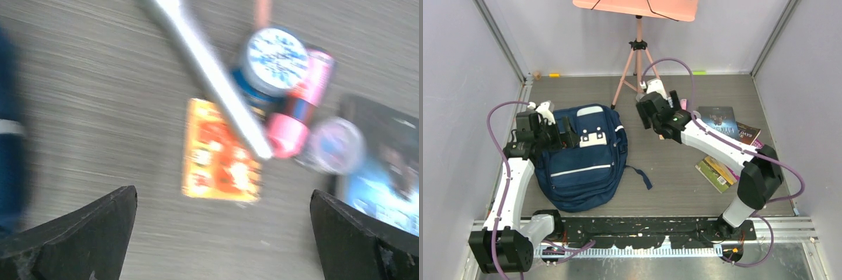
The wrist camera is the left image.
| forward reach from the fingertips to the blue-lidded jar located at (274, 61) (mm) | 178 |
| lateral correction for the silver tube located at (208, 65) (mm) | 16 to the left |
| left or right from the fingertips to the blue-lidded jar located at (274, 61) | right |
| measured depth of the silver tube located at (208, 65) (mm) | 305 |
